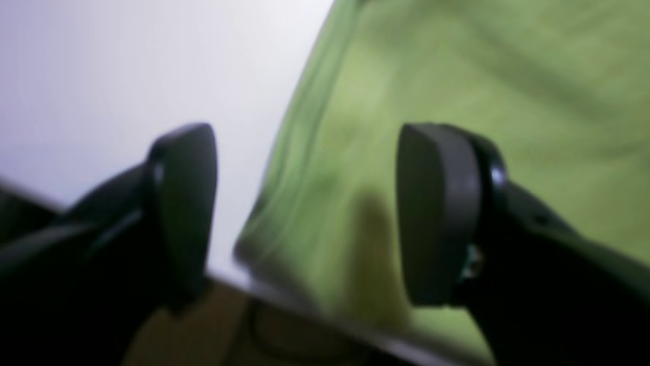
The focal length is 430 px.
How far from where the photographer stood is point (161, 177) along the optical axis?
8.0 centimetres

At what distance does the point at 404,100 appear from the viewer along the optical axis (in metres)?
0.155

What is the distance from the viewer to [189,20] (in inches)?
5.86

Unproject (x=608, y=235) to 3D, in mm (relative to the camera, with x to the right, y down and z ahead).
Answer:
(102, 19, 157)

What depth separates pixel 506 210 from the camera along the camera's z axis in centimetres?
8.0

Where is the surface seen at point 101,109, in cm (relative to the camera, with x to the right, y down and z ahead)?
(-8.0, -2.6, 15.0)

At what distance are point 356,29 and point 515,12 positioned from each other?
0.056m

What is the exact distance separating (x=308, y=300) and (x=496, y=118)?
9.4cm

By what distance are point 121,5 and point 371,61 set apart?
91mm

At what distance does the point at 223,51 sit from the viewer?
14.9cm

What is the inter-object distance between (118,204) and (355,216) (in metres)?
0.091

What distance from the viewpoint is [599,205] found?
158 mm

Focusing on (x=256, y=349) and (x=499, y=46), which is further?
(x=256, y=349)

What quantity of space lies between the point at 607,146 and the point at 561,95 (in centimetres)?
2.5

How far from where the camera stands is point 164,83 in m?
0.150

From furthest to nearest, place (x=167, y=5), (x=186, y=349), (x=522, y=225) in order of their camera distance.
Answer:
(x=186, y=349) → (x=167, y=5) → (x=522, y=225)

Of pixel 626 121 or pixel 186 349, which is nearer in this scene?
pixel 626 121

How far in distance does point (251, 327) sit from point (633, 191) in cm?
83.0

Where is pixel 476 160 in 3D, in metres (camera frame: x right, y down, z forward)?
(0.030, -0.005, 0.086)

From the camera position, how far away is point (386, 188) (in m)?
0.153

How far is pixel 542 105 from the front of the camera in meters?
0.155

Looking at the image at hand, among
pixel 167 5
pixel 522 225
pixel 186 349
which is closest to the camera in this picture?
pixel 522 225

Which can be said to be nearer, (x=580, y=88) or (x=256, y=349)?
(x=580, y=88)
